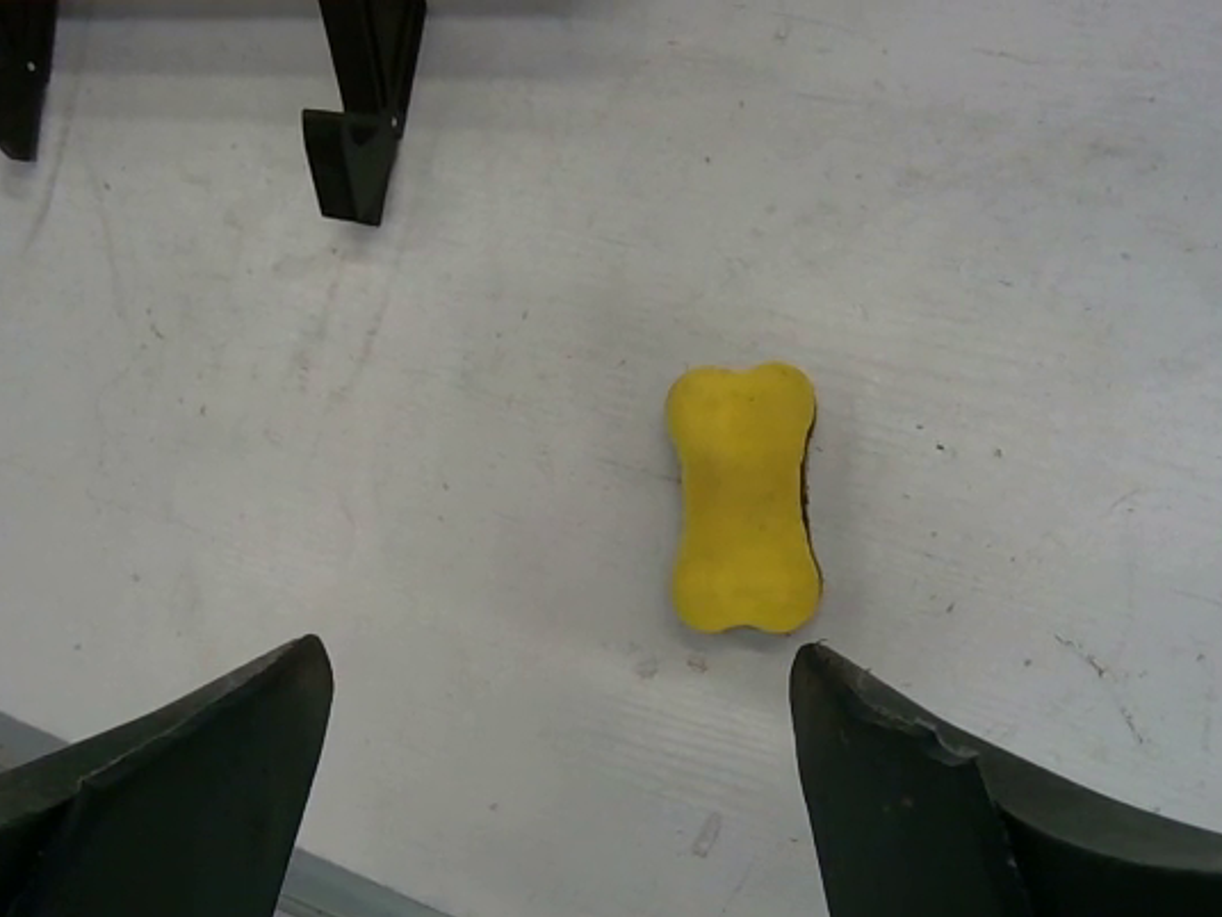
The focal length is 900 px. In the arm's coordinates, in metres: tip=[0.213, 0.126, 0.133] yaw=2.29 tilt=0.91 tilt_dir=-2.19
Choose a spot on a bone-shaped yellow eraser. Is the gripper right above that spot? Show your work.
Bone-shaped yellow eraser: pixel (739, 427)
Going straight down, the gripper lands at: (679, 619)
Gap right in the image ≈ 0.016 m
Gap up in the image ≈ 0.052 m
Image right, in the arm's axes = (cos(yaw), sin(yaw)) = (cos(2.29), sin(2.29)) = (-0.659, 0.752)
Image up, in the arm's axes = (-sin(yaw), cos(yaw)) = (-0.752, -0.659)
Move = gap right · image right + gap up · image up = 0.016 · (-0.659, 0.752) + 0.052 · (-0.752, -0.659) = (-0.050, -0.022) m
Goal = tip + move = (0.213, 0.126) + (-0.050, -0.022) = (0.163, 0.104) m
Distance to move = √((-0.050)² + (-0.022)²) = 0.055 m
Lined up (within 0.02 m)? 0.055 ≥ 0.02, so no
